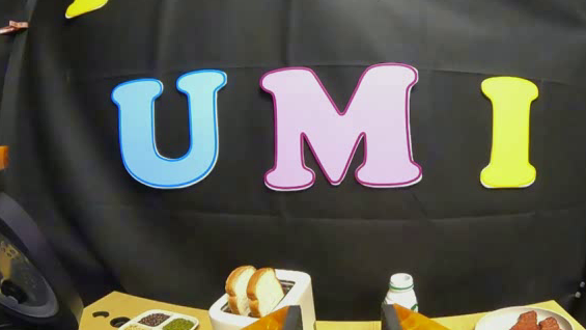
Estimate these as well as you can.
Query: How much extra depth does pixel column 130, row 250 have over pixel column 476, row 144, in mm?
Result: about 113mm
Query: Could you estimate how far pixel column 131, row 197 is from the camera, in mm?
Result: about 801mm
Query: From this vantage point, how far off is pixel column 323, row 241, in mm?
Result: about 743mm
Query: Measure pixel column 323, row 241 to pixel column 561, row 220, straight line. I need it in mm.
Result: about 643mm
Query: is pixel column 522, row 292 further away than 1000mm from cam
Result: no
Query: Looking at this photo, what's the depth of pixel column 561, row 220, in mm?
Result: about 658mm
